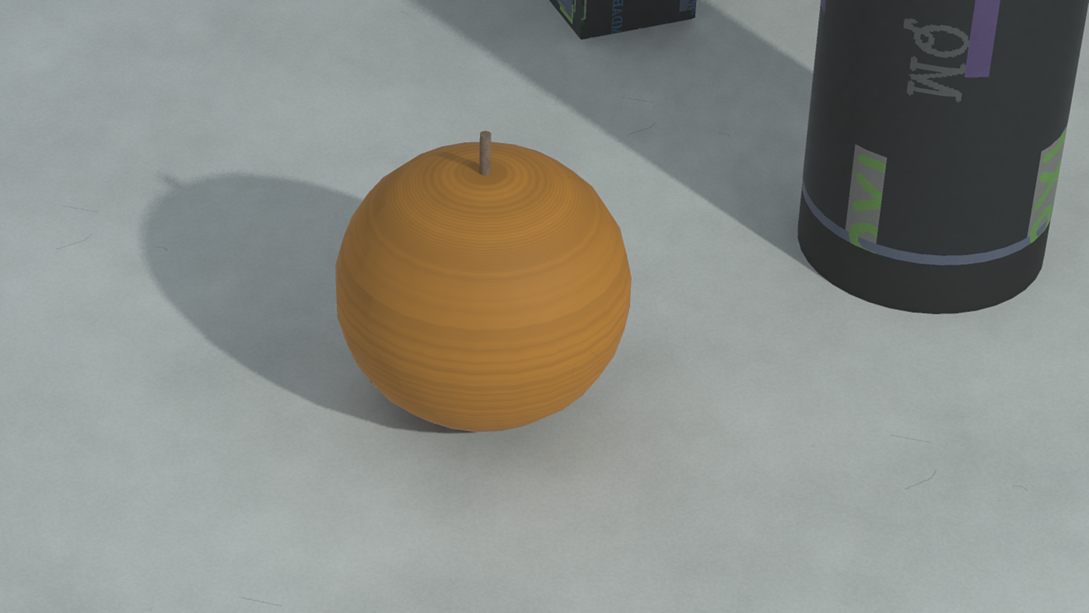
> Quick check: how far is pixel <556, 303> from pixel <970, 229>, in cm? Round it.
12 centimetres
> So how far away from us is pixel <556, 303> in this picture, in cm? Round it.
56 centimetres
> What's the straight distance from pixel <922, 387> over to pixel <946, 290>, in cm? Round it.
3 centimetres
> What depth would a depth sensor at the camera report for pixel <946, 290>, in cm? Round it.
64 centimetres
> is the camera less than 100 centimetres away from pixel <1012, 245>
Yep
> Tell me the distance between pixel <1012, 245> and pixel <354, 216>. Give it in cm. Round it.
16 centimetres
